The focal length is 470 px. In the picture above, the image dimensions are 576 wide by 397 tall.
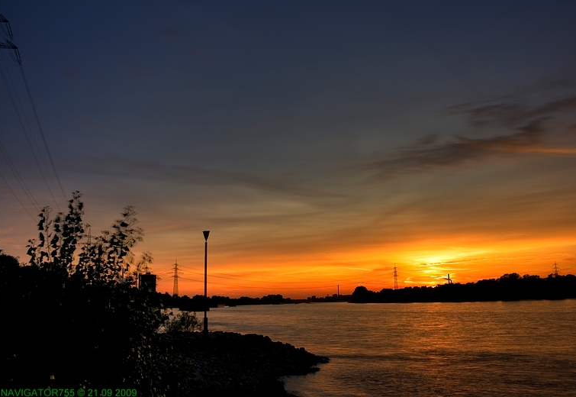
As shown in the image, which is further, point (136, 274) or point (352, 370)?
point (352, 370)

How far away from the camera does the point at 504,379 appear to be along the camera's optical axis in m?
49.6

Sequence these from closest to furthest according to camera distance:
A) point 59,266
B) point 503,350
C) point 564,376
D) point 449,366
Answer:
point 59,266, point 564,376, point 449,366, point 503,350

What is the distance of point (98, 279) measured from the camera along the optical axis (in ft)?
43.1

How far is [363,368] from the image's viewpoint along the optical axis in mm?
55318

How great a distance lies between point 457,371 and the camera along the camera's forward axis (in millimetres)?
56201

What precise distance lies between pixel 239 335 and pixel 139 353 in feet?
132

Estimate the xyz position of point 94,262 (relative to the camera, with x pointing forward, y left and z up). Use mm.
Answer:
(13360, 5501, -1816)

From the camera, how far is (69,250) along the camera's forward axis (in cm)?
1296

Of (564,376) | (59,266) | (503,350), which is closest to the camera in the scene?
(59,266)

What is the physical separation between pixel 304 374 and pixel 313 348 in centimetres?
2914

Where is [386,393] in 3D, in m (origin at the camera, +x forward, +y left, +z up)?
(41.37, -8.71, -17.25)

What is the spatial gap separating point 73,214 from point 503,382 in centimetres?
4815

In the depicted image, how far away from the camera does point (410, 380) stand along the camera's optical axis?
48765 millimetres

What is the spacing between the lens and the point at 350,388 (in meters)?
42.5

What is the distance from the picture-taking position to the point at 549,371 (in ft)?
180

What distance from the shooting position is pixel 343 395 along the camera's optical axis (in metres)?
39.4

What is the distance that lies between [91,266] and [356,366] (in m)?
49.4

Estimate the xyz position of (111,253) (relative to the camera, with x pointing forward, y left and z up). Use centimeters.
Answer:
(1360, 514, -158)

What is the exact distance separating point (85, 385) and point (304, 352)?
4694 centimetres

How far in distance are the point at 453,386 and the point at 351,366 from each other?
44.4ft

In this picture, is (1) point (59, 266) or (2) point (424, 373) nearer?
(1) point (59, 266)

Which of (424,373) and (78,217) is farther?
(424,373)
